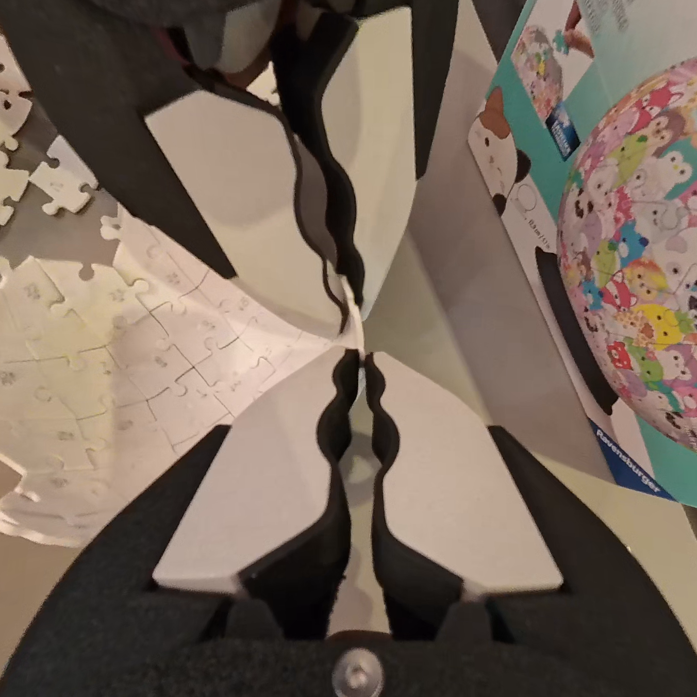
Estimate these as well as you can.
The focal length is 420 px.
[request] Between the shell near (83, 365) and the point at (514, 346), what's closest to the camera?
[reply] The shell near (83, 365).
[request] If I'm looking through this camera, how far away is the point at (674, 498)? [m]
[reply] Around 0.157 meters.
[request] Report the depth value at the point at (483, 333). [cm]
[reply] Around 20.7 centimeters.
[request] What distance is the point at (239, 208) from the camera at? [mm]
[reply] Around 105 millimeters.
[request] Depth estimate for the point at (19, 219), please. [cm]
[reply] Around 21.1 centimeters.
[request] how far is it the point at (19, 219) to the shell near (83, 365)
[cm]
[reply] Around 9.6 centimeters.
